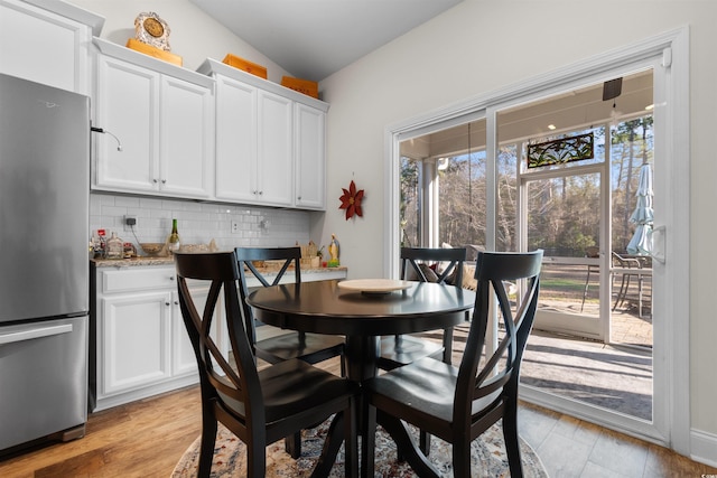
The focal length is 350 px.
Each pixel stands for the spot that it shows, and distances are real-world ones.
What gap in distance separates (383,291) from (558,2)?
6.80 feet

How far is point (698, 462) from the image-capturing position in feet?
5.43

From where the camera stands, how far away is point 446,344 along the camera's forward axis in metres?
1.95

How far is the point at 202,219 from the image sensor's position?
327 centimetres

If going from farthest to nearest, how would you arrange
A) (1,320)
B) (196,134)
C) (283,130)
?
(283,130)
(196,134)
(1,320)

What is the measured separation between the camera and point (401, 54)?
3076mm

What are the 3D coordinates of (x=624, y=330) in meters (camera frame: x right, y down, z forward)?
(1.67, 0.58, 2.21)

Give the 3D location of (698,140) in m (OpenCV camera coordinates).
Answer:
(1.64, -0.47, 1.70)

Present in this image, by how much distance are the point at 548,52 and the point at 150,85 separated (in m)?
2.79

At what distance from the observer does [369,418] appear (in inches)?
53.6

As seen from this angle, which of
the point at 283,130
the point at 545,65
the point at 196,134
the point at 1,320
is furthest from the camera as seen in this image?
the point at 283,130

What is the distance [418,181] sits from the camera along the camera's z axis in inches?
125

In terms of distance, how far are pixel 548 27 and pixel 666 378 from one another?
82.6 inches

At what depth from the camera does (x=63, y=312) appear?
1.87 metres

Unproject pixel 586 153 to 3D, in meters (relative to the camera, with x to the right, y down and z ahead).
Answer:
(1.50, -0.56, 2.32)

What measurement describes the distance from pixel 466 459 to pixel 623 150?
1983 mm

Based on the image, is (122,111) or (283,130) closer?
(122,111)

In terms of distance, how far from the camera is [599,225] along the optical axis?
2256 mm

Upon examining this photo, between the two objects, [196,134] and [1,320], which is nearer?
[1,320]

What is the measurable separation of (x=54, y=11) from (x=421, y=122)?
8.34ft

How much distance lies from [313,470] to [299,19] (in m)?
3.39

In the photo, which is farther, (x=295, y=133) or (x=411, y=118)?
(x=295, y=133)

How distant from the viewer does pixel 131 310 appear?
2326 millimetres
